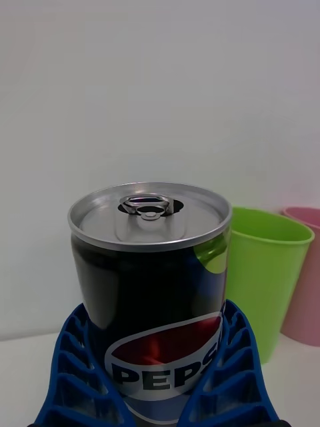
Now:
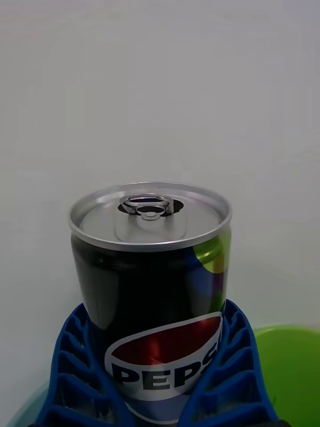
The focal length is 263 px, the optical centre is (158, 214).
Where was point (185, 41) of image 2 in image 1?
[180, 44]
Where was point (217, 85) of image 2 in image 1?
[194, 65]
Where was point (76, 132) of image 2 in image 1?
[133, 82]
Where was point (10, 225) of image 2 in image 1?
[100, 124]
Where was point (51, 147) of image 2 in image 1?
[122, 88]
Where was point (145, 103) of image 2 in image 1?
[162, 71]
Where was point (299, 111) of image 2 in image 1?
[232, 80]
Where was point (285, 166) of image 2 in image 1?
[227, 108]
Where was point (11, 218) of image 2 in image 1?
[101, 121]
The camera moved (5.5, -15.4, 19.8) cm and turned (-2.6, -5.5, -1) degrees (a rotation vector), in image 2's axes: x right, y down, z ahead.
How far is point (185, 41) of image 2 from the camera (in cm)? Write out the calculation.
In image 1: (180, 44)
Lens distortion: small
With the camera's turn undone = (180, 44) rotated by (2.6, 5.5, 1) degrees = (210, 25)
Shift in x = 210 - 185 = 25 px
Pixels from centre = 210 - 158 = 52 px
Depth = (focal length * move right - pixels from centre * move ahead) / shift = (263 * 5.5 - 52 * 19.8) / 25 = (1446.5 - 1029.6) / 25 = 416.9 / 25 = 16.7 cm
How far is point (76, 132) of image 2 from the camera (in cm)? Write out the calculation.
In image 1: (133, 82)
Lens distortion: small
With the camera's turn undone = (133, 82) rotated by (2.6, 5.5, 1) degrees = (160, 67)
Shift in x = 160 - 76 = 84 px
Pixels from centre = 160 - 158 = 2 px
Depth = (focal length * move right - pixels from centre * move ahead) / shift = (263 * 5.5 - 2 * 19.8) / 84 = (1446.5 - 39.6) / 84 = 1406.9 / 84 = 16.7 cm
